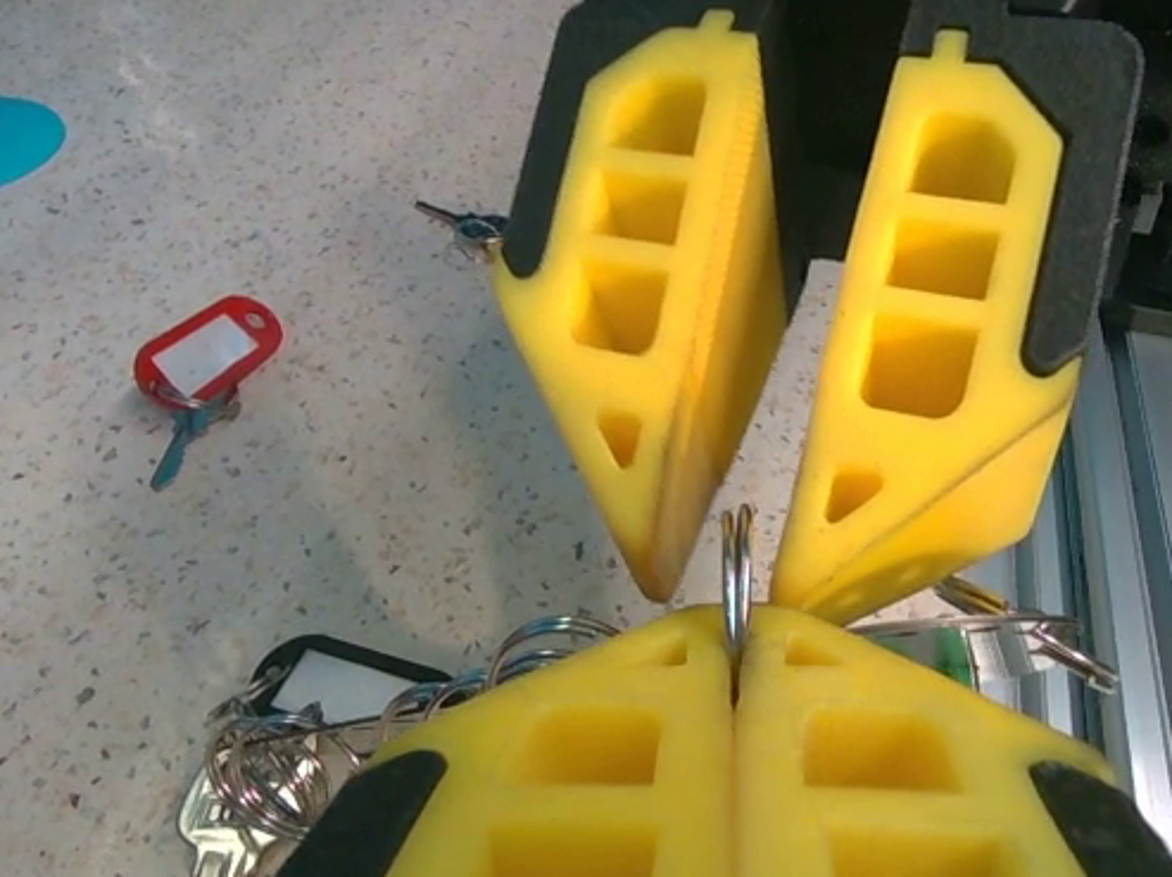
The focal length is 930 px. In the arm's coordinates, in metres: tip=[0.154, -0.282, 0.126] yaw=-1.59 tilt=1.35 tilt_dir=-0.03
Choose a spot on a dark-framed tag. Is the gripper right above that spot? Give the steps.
Dark-framed tag: at (341, 669)
Going straight down, the gripper lands: below the picture
Offset right in the picture ≈ -0.081 m
Offset up in the picture ≈ 0.058 m
Picture right, in the arm's axes = (cos(yaw), sin(yaw)) = (cos(-1.59), sin(-1.59)) = (-0.019, -1.000)
Picture up, in the arm's axes = (-sin(yaw), cos(yaw)) = (1.000, -0.019)
Move = offset right × picture right + offset up × picture up = -0.081 × (-0.019, -1.000) + 0.058 × (1.000, -0.019) = (0.060, 0.080) m
Target = tip + move = (0.154, -0.282) + (0.060, 0.080) = (0.214, -0.202) m
Length of the move = √(0.060² + 0.080²) = 0.100 m
Lined up (within 0.02 m)? 0.100 ≥ 0.02, so no
